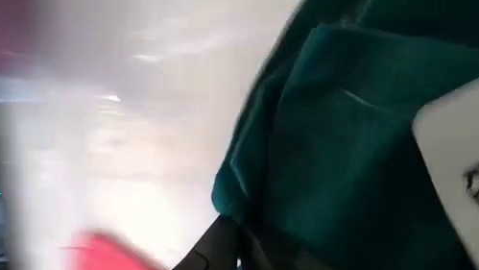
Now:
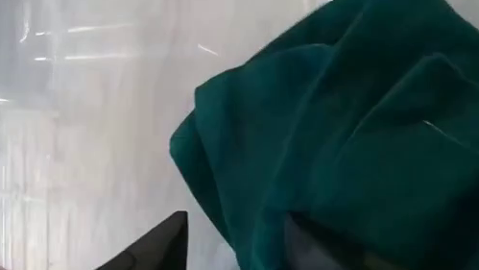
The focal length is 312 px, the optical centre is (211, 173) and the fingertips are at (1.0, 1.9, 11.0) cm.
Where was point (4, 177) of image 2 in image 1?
[127, 166]
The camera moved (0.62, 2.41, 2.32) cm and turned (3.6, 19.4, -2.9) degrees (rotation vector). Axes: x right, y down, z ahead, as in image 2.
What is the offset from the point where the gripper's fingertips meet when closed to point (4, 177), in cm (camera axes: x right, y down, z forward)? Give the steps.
In image 1: (127, 166)
Lens distortion: small
Without the rotation = (127, 166) rotated by (-3.6, -19.4, 2.9) degrees = (-3, 178)
Disparity in x = -3 − 4 = -7 px, too small to triangulate
Depth ≈ 19.4 cm
Right of the camera = (x − centre x) × depth ÷ focal length = (4 − 211) × 19.4 ÷ 312 = -12.9 cm
Down from the camera = (y − centre y) × depth ÷ focal length = (177 − 173) × 19.4 ÷ 312 = 0.2 cm
Offset = (right, down, depth) − fingertips = (-12.9, 0.2, 19.4) − (1.0, 1.9, 11.0) = (-13.9, -1.7, 8.4) cm
Is that point where the fingertips would close? no
